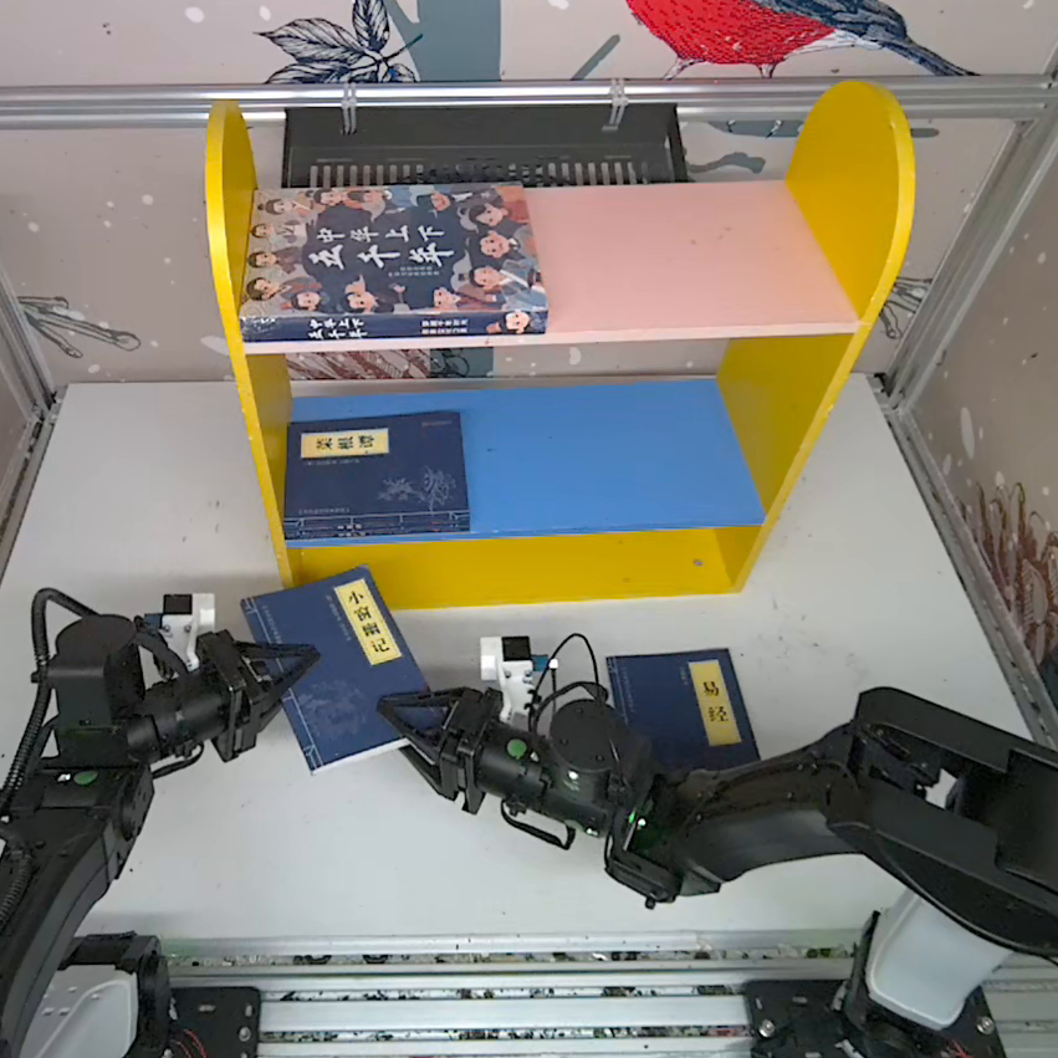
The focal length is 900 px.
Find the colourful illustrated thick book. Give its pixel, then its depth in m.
(328, 261), 0.723 m
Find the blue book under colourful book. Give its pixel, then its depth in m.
(362, 476), 0.928 m
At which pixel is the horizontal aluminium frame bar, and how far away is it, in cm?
(928, 93), 93.7 cm
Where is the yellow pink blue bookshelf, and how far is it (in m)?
(688, 357), 1.252 m
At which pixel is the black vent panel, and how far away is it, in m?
(386, 147), 0.955 m
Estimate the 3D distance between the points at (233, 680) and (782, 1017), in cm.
53.2
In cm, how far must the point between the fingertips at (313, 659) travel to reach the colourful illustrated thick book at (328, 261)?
34.5
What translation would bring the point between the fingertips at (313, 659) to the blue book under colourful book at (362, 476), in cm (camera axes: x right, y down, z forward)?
3.4, -16.1, 12.6
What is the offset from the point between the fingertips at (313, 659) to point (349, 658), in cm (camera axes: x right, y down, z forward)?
3.2, -0.1, 0.0
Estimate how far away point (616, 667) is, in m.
0.95
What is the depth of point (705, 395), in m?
1.02
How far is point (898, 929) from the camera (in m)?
0.59
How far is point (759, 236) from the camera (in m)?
0.79
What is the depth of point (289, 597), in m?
0.85
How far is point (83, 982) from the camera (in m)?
0.62
